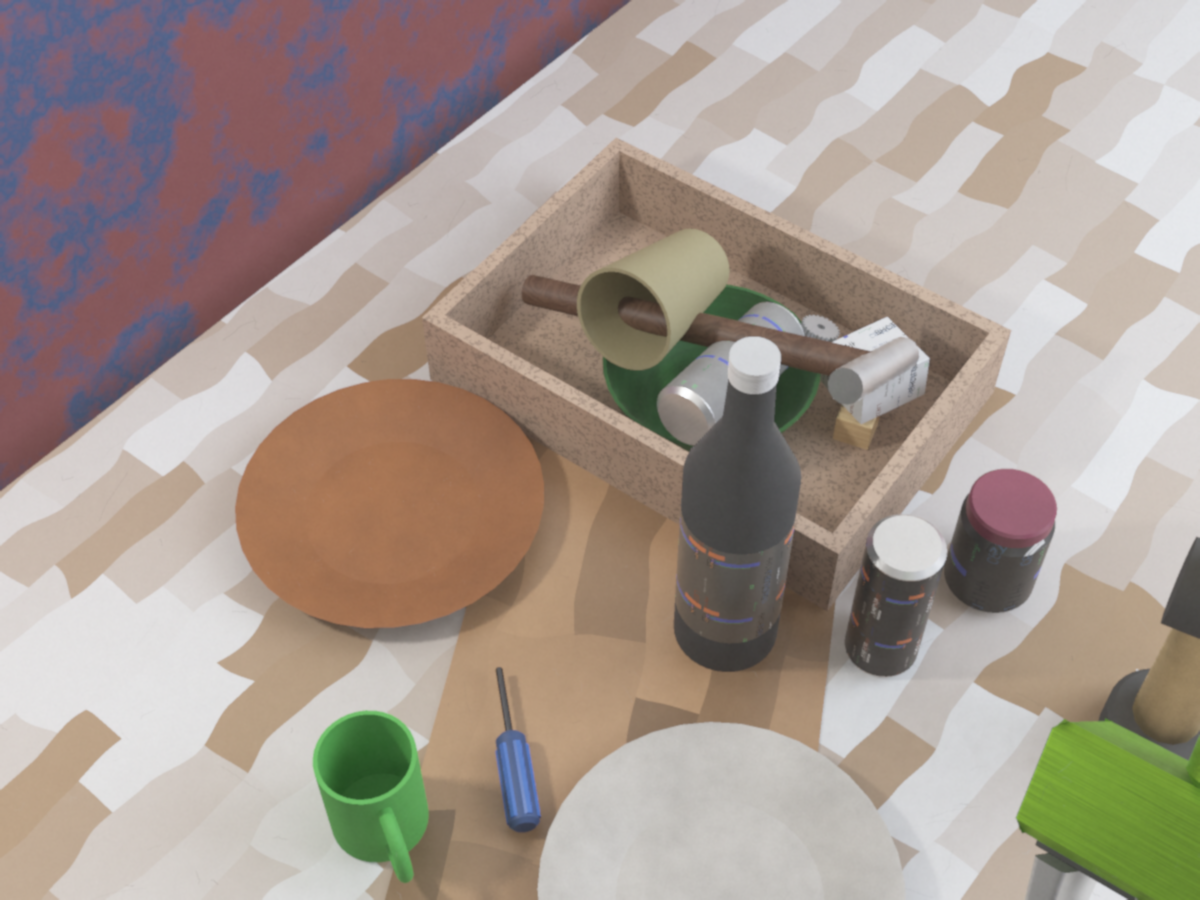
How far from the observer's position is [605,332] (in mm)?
1274

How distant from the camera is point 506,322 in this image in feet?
4.519

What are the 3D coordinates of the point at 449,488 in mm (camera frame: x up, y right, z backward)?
(-30, -117, -1270)

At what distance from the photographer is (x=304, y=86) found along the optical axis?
1.415m

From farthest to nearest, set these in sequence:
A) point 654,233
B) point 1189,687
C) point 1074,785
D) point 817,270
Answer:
point 654,233 → point 817,270 → point 1189,687 → point 1074,785

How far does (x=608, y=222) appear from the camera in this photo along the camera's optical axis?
4.759 ft

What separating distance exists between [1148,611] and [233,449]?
712 mm

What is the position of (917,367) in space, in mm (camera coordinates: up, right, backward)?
(63, 244, -1256)

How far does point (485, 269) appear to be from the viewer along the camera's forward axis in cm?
131.6

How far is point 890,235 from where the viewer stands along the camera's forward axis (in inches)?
56.91

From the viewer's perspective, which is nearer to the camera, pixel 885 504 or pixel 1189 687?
pixel 1189 687

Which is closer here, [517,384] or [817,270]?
[517,384]

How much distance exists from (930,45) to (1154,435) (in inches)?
19.78

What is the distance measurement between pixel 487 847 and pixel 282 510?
12.52 inches

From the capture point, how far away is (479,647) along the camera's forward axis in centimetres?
118.7

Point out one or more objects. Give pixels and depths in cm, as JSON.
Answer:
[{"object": "hammer", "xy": [795, 348], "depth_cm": 121.5}, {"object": "screwdriver", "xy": [515, 771], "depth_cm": 110.2}]

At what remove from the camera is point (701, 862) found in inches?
42.56

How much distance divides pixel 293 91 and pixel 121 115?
187 mm
